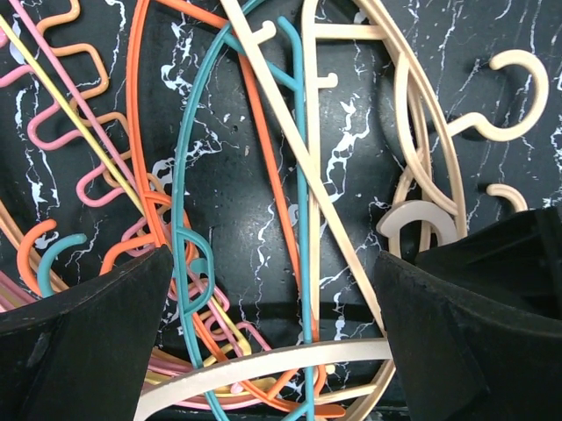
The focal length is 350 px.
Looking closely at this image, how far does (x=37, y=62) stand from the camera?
21.3 cm

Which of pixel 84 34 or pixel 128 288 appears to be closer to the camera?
pixel 128 288

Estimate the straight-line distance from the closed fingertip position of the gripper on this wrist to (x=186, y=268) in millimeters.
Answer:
122

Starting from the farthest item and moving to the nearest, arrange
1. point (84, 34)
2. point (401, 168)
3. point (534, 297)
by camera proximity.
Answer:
point (401, 168)
point (84, 34)
point (534, 297)

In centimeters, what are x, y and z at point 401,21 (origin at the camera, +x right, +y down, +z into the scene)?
(9.5, -14.3, 25.4)

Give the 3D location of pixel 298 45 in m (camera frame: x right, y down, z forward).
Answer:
(0.016, -0.112, 0.228)

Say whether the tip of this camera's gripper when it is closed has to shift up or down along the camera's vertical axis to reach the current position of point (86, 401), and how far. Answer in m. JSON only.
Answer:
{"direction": "down", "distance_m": 0.028}

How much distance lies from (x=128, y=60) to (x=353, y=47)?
15.8 cm

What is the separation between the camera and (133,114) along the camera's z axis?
0.743 ft

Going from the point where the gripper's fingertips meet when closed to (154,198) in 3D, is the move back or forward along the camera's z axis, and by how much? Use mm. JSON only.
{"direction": "forward", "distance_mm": 84}

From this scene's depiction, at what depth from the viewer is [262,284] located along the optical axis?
0.958 ft

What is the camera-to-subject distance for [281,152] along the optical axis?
267 mm

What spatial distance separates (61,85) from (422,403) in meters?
0.28

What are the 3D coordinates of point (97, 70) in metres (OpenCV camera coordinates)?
(-0.122, -0.098, 0.234)

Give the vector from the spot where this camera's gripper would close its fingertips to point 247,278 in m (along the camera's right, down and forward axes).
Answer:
(-0.021, 0.036, 0.140)

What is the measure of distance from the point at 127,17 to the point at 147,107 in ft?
0.20

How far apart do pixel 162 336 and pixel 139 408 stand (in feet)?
0.23

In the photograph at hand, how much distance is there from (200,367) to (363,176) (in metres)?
0.19

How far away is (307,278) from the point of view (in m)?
0.26

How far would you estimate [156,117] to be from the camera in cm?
25.0

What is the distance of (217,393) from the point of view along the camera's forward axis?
28.0 centimetres

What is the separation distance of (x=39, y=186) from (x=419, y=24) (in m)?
0.31

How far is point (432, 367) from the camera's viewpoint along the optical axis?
0.09m

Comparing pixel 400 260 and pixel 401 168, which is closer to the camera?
pixel 400 260

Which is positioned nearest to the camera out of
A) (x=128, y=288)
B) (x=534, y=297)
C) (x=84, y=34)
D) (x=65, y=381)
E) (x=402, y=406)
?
(x=65, y=381)

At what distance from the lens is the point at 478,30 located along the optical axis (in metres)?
0.26
